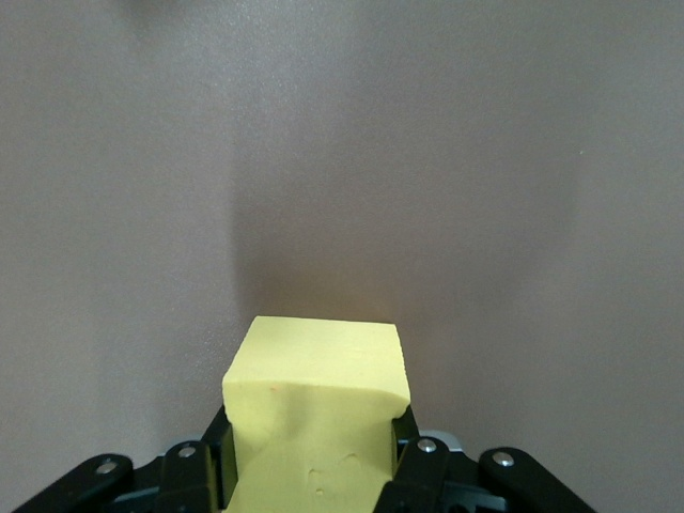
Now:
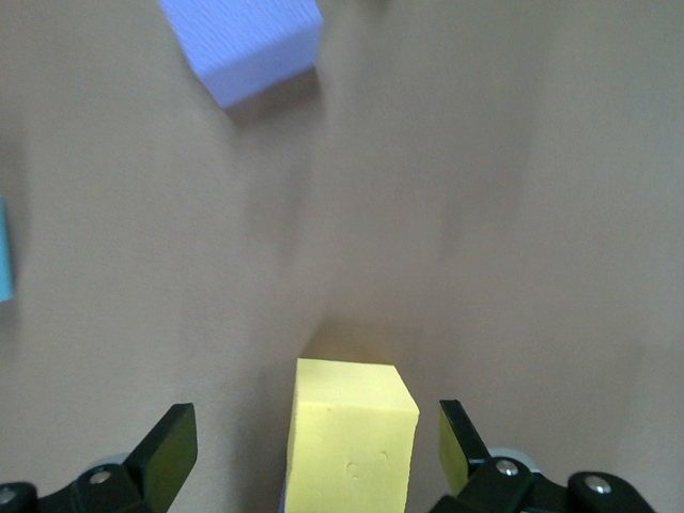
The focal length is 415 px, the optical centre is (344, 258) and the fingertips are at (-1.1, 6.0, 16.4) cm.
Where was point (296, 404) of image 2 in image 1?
[225, 383]
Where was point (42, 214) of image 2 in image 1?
out of view
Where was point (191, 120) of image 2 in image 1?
out of view
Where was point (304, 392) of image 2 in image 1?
[240, 365]
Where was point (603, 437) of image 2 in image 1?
out of view
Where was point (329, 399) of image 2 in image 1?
[277, 374]
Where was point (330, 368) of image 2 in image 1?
[298, 327]
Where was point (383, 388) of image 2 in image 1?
[366, 356]
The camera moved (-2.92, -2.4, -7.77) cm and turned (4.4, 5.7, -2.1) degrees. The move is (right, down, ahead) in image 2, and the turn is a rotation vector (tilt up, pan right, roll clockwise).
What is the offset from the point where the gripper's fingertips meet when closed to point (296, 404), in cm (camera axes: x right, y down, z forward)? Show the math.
Match in image 1: (225, 383)
Lens distortion: small
Without the rotation = (225, 383) rotated by (-4.4, -5.7, 2.1) degrees = (169, 418)
Parallax in x = 169 - 296 = -127 px
Pixels from centre = 169 - 344 = -175 px
Depth = (focal length · move right - pixels from centre · move ahead) / parallax = (415 · (-2.92) - (-175) · (-7.77)) / (-127) = (-1211.8 - 1359.75) / (-127) = -2571.55 / (-127) = 20.2 cm
Right of the camera = (x - centre x) · depth / focal length = (296 - 344) · 20.2 / 415 = -2.3 cm
Down from the camera = (y - centre y) · depth / focal length = (404 - 258) · 20.2 / 415 = 7.1 cm
From the fingertips = (right, down, depth) - fingertips = (-2.3, 7.1, 20.2) - (-1.1, 6.0, 16.4) = (-1.2, 1.1, 3.8) cm
Would closing now pinch that exact spot? no
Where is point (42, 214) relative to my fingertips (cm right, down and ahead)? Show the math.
Match in image 1: out of view, so can't triangulate
Depth by eye ≈ 23.1 cm
Right of the camera ≈ -17.1 cm
Down from the camera ≈ -2.5 cm
From the fingertips = (right, down, depth) - fingertips = (-17.1, -2.5, 23.1) - (-1.1, 6.0, 16.4) = (-16.0, -8.5, 6.7) cm
Would closing now pinch that exact spot? no
